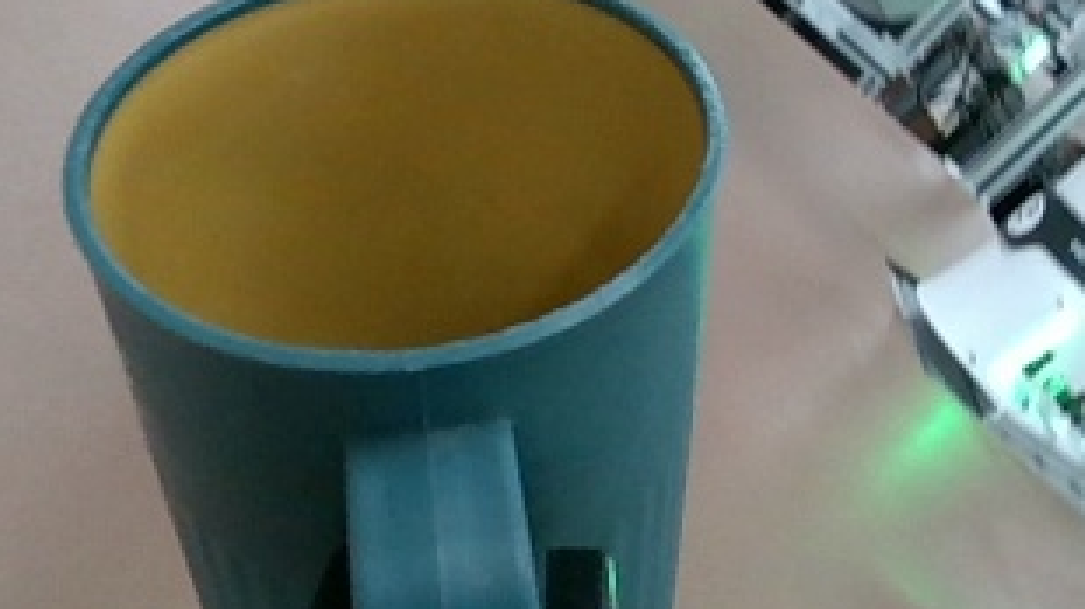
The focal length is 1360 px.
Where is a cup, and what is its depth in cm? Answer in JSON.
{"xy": [386, 204], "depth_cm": 20.2}
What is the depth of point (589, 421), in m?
0.149
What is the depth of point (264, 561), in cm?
15.9
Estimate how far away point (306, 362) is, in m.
0.136
